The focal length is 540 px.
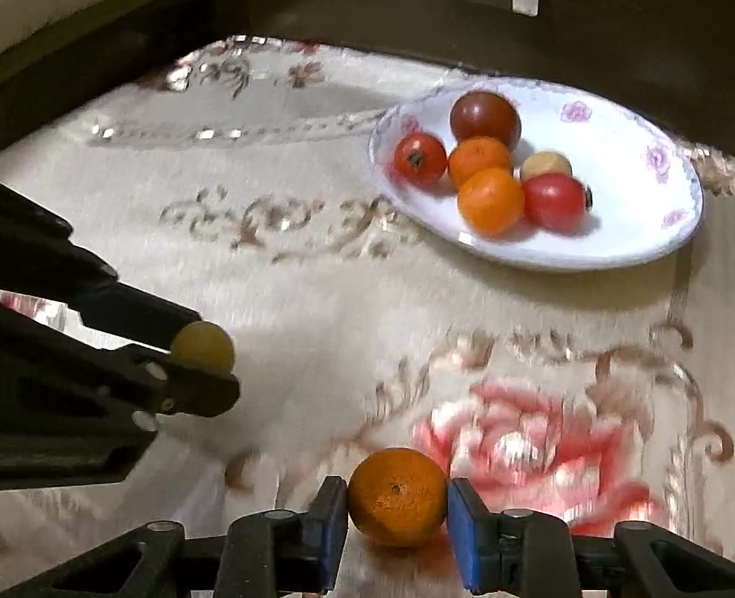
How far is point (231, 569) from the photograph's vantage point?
72 mm

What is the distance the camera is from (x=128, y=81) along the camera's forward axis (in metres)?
0.42

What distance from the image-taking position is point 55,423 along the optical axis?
11.0 centimetres

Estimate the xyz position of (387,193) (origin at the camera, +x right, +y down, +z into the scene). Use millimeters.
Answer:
(9, -49, 248)

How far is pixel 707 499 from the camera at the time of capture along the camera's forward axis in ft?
0.53

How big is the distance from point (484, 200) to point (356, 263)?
0.223 ft

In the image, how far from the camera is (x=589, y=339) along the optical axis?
0.723 feet

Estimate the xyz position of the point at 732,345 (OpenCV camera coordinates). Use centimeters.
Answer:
(17.2, 1.8, 21.2)

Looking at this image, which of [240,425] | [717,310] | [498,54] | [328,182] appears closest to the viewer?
[240,425]

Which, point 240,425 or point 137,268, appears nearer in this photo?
point 240,425

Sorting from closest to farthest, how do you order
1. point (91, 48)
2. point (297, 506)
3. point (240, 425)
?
point (297, 506)
point (240, 425)
point (91, 48)

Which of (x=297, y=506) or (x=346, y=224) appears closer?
(x=297, y=506)

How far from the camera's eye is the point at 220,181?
0.31 meters

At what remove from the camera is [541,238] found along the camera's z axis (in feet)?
0.84

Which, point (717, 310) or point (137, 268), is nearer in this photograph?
point (717, 310)

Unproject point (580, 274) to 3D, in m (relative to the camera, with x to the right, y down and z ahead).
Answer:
(0.103, -0.013, 0.248)

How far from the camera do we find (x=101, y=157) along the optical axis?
0.34 m

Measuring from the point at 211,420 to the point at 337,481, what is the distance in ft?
0.31

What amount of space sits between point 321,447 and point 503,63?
1.001ft

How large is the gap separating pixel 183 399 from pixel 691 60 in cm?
34.9

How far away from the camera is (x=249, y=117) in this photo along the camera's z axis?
366 mm

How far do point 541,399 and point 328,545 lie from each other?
5.20 inches

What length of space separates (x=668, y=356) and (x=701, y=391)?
0.02m
